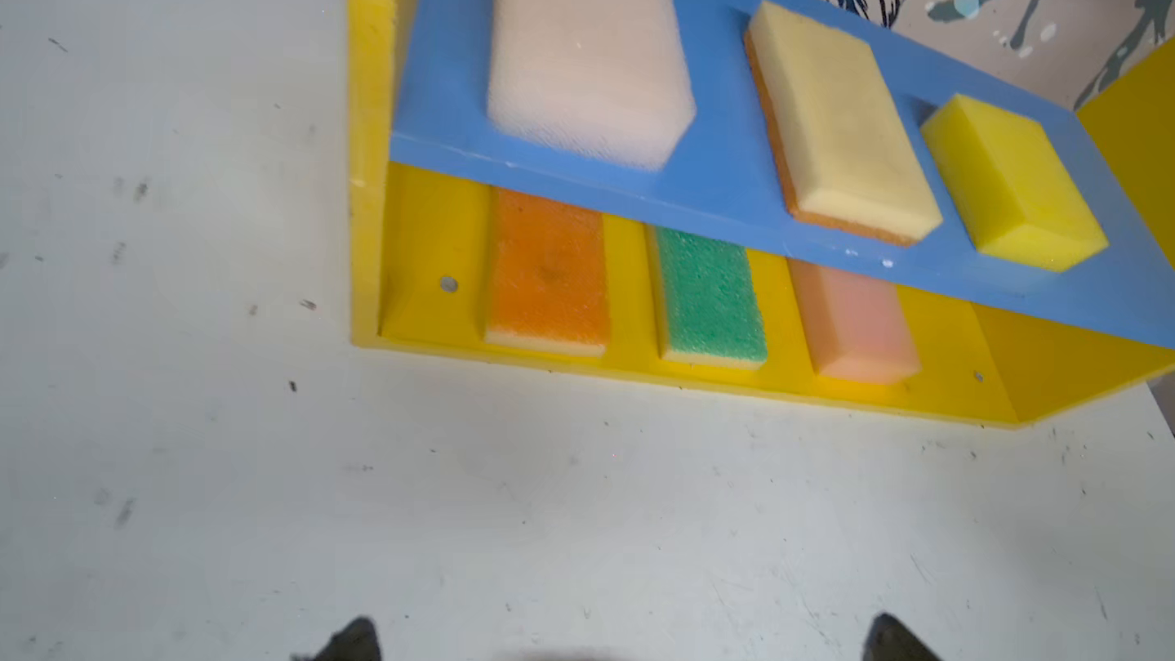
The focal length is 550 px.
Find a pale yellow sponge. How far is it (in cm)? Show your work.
Position in the image: (1028, 220)
Opposite edges: (955, 95), (1057, 270)
Apparent span = √((1057 − 955)² + (270 − 95)²) = 203 px
Real span ≈ 10.3 cm
Distance from the camera = focal length × real span ÷ apparent span = 550 × 10.3 ÷ 203 = 27.9 cm
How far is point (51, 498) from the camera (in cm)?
21.4
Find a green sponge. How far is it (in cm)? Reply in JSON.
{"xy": [707, 308], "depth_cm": 34.9}
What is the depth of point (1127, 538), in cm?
45.6
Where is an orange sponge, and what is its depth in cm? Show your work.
Position in the image: (549, 253)
Opposite edges: (488, 268), (605, 277)
Apparent span = √((605 − 488)² + (277 − 268)²) = 117 px
Real span ≈ 6.8 cm
Distance from the camera = focal length × real span ÷ apparent span = 550 × 6.8 ÷ 117 = 32.0 cm
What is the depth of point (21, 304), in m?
0.24
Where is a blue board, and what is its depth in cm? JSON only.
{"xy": [1121, 294], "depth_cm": 32.8}
